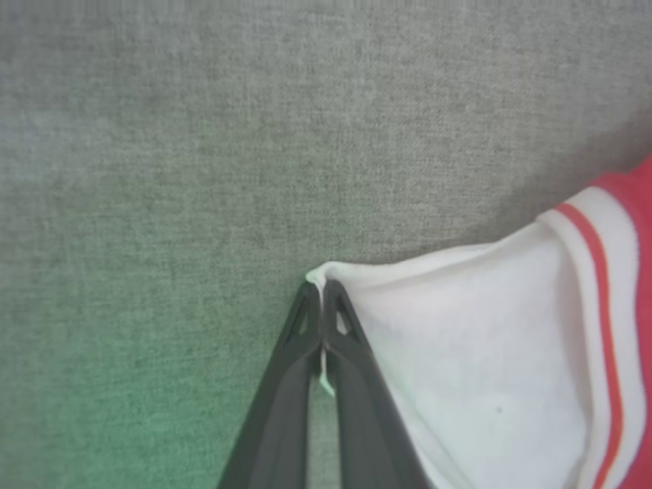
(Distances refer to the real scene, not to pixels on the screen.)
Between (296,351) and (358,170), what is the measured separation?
0.163ft

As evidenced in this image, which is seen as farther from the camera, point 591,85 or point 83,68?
point 591,85

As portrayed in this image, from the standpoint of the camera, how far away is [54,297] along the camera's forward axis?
8.2 cm

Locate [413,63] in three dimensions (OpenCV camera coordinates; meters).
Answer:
(0.024, -0.050, 0.090)

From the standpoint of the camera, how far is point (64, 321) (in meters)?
0.08

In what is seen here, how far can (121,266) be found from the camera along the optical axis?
8.4 cm

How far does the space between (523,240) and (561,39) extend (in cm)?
6.3

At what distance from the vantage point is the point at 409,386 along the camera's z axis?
0.10 meters

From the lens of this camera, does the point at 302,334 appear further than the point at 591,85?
No

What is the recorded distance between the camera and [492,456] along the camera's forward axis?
0.349 ft

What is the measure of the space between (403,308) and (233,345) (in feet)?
0.16

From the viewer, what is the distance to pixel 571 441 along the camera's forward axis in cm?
10.9

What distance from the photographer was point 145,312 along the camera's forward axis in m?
0.09

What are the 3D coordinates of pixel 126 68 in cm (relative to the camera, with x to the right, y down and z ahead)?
(-4.9, -4.4, 8.0)

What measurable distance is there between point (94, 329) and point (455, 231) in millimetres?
101

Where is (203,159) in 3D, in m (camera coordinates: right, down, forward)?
(-0.031, -0.022, 0.084)

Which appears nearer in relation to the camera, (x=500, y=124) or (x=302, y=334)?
(x=302, y=334)

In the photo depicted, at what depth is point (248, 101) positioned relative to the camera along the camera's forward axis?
0.278 feet

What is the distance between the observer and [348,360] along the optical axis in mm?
69

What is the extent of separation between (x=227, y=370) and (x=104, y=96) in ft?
0.25

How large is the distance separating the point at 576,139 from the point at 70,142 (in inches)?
5.62
